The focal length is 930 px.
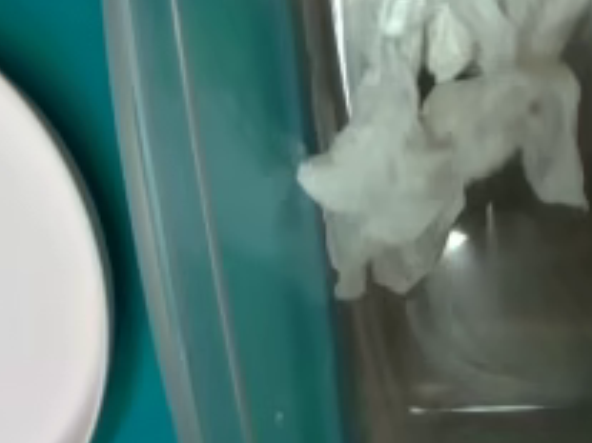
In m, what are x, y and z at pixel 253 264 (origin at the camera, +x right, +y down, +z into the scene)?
(-0.009, 0.009, 0.198)

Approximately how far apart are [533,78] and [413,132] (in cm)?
3.0

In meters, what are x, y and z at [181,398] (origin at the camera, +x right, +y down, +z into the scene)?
(-0.020, 0.032, 0.173)

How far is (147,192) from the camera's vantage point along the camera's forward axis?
0.547 feet

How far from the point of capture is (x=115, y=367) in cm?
29.8

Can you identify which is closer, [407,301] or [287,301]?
[287,301]

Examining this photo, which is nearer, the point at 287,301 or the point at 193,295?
the point at 193,295

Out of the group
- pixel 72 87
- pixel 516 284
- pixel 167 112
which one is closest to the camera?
pixel 167 112

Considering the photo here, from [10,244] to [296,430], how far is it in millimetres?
128

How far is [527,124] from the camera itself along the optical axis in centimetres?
21.1

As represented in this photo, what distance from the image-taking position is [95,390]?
0.28 m

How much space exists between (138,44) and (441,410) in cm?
15.0

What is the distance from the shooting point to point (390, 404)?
0.27m

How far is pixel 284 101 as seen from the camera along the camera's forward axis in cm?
23.0

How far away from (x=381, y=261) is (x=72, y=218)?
0.307ft

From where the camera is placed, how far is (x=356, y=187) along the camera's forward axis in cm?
21.7

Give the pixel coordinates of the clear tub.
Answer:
[221,204]

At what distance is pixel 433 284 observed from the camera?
25.7cm
